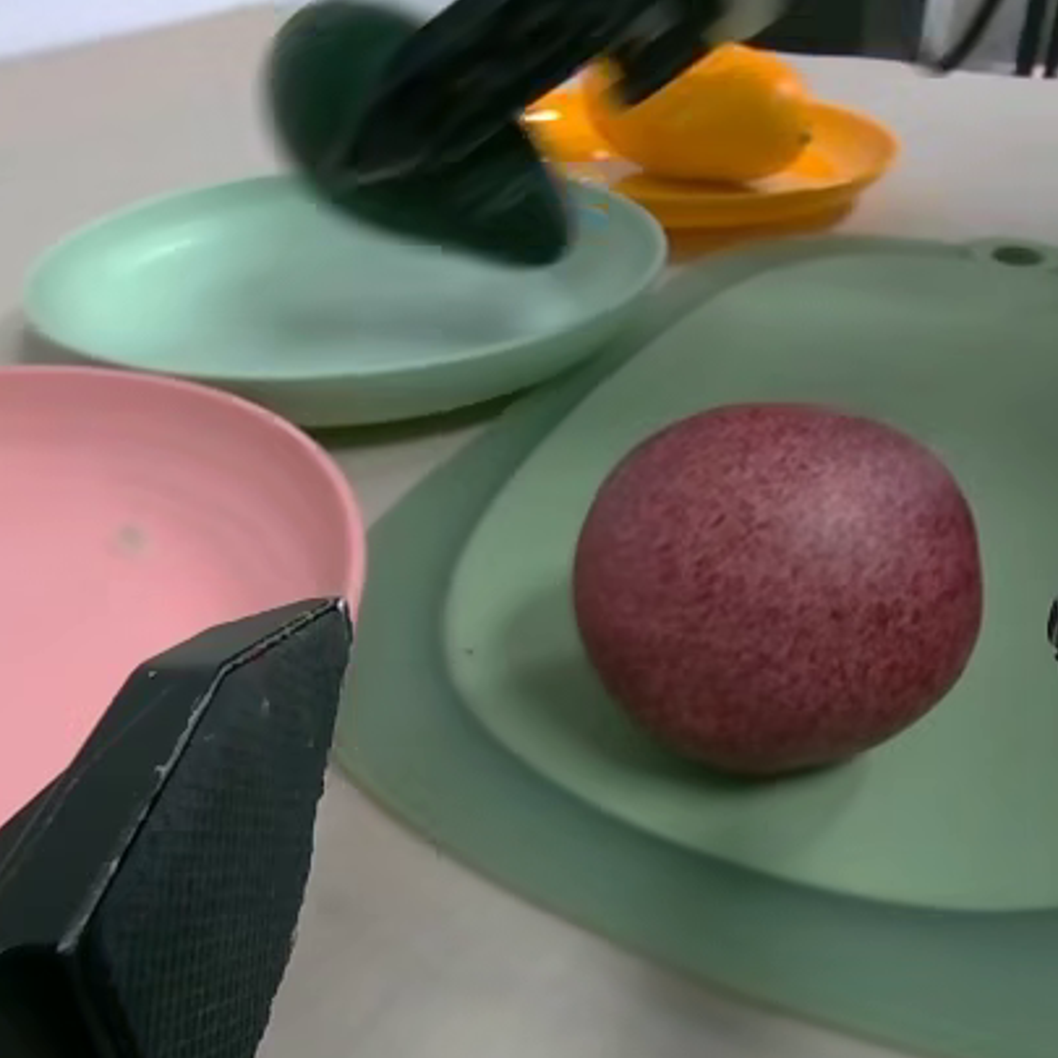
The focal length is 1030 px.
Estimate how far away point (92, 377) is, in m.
0.245
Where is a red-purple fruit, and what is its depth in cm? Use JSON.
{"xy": [779, 557], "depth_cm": 14.3}
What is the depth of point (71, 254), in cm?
32.9
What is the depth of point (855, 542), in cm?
14.5
